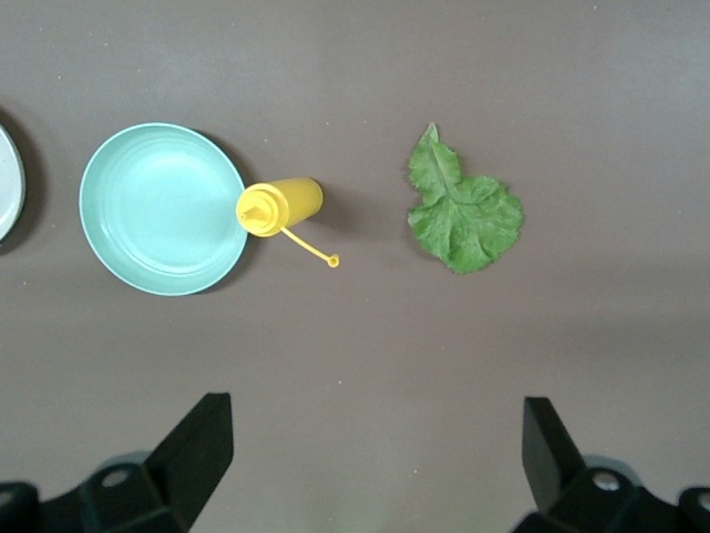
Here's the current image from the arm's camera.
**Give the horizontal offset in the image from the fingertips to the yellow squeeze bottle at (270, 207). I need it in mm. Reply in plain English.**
That's 111 millimetres left.

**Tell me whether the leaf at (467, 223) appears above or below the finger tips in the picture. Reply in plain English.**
The leaf at (467, 223) appears above the finger tips in the picture.

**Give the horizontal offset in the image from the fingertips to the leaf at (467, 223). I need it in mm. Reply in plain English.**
That's 74 millimetres right.

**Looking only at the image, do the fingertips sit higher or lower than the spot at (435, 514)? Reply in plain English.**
The fingertips are higher in the image.

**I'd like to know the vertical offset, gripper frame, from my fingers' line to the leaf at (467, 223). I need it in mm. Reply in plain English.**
About 16 millimetres up.

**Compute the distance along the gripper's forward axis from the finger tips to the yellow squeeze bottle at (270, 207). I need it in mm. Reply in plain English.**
272 millimetres ahead.

